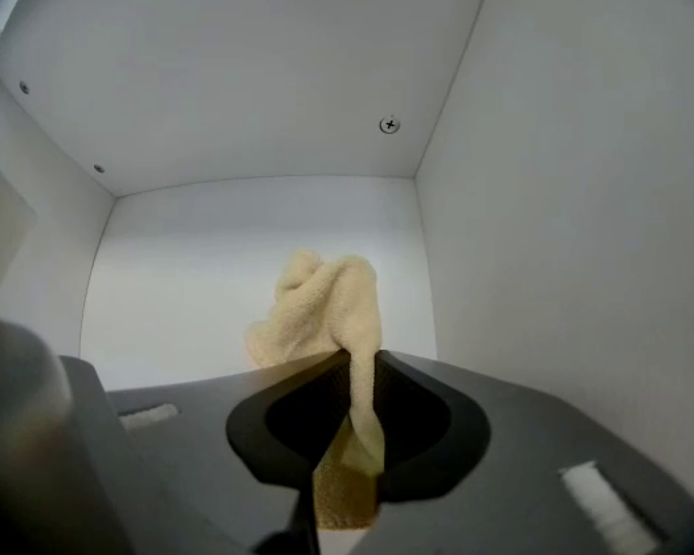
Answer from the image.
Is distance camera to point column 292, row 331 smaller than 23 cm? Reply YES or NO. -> YES
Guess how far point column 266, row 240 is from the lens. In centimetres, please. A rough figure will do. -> roughly 16 cm
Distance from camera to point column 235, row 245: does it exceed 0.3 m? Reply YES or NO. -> NO
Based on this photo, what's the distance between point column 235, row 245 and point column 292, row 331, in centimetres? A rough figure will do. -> roughly 10 cm
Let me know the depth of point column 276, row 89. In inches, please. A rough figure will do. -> roughly 3 in
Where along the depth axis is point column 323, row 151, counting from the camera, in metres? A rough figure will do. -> roughly 0.13 m
